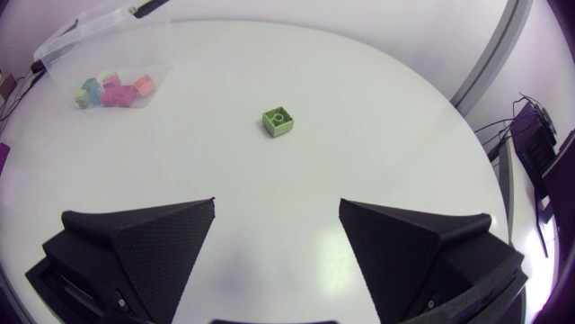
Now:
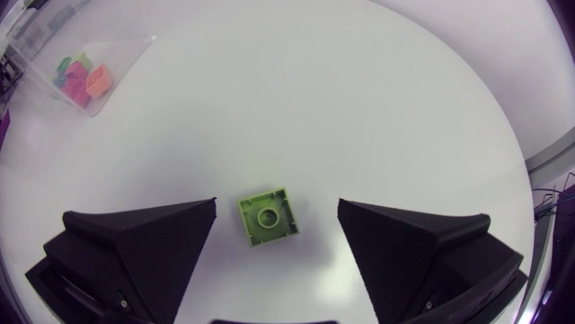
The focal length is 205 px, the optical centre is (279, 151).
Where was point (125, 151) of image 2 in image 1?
[181, 118]
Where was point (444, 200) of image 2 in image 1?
[369, 115]
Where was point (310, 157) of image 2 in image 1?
[288, 103]
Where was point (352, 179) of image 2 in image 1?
[312, 109]
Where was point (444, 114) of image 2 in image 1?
[359, 79]
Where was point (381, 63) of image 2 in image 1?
[315, 62]
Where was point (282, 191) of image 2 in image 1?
[281, 109]
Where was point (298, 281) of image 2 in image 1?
[302, 152]
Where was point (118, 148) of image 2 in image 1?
[174, 117]
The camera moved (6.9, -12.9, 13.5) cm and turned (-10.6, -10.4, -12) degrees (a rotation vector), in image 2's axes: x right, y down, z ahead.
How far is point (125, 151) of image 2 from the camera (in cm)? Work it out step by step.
In image 1: (181, 118)
Lens distortion: too large to triangulate
Estimated depth ≈ 15.5 cm
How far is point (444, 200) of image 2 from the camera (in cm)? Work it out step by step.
In image 1: (369, 115)
Lens distortion: too large to triangulate
Estimated depth ≈ 15.0 cm
